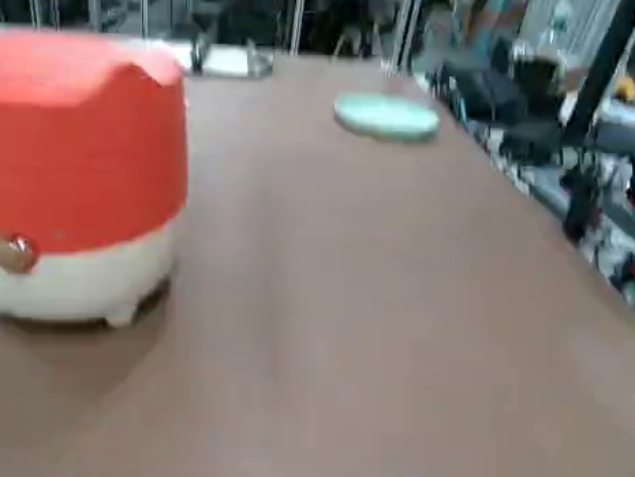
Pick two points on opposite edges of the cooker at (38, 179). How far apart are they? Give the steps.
Physical span ~ 20.0 cm
Edges: (38, 32), (38, 320)
Apparent span = 320 - 32 = 288 px
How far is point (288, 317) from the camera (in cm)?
43.1
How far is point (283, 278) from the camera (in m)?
0.477
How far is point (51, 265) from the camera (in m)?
0.340
